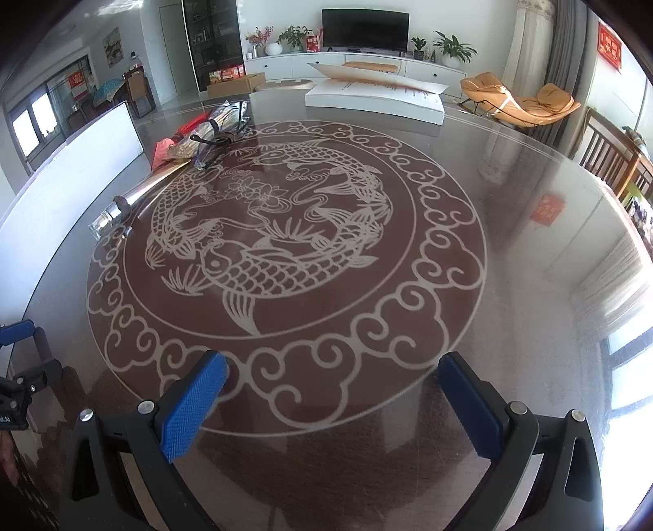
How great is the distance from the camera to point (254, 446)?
95 mm

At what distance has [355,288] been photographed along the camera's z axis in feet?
0.462

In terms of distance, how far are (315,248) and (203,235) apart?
0.284ft

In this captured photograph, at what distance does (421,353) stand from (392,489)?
0.071 m

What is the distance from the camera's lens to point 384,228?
0.544ft

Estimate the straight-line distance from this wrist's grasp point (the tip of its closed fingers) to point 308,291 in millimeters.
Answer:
36

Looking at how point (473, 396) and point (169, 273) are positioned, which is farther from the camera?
point (169, 273)

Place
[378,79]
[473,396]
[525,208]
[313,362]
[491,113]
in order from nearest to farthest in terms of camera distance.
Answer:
[473,396]
[313,362]
[525,208]
[378,79]
[491,113]

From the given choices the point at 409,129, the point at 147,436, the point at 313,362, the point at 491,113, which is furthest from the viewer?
the point at 491,113

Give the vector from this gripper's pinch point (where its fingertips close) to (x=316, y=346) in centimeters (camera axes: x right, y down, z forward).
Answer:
(-0.8, -0.4, -0.6)

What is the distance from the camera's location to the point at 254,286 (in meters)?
0.143

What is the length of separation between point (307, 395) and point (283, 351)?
25mm

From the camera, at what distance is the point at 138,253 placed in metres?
0.161

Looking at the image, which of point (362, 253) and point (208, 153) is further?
point (208, 153)

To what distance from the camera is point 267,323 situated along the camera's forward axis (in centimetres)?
13.0

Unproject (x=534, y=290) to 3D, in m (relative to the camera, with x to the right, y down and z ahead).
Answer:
(0.146, 0.007, 0.136)

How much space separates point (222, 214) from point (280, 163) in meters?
0.080

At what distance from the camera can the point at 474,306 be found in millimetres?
132

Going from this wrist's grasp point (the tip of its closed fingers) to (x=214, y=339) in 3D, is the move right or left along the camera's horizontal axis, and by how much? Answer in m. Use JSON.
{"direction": "left", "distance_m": 0.065}

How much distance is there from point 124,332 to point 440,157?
0.321 metres

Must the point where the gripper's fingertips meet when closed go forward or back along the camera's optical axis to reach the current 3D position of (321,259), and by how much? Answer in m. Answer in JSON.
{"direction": "forward", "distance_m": 0.023}

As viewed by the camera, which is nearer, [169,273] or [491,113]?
[169,273]

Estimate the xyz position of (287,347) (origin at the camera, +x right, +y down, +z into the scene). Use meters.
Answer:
(-0.022, 0.033, 0.122)

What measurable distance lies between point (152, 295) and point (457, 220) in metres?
0.228

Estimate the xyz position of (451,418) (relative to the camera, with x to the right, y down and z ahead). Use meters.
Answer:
(0.059, 0.067, 0.099)

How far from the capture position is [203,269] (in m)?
0.151

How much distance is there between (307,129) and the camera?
26.2cm
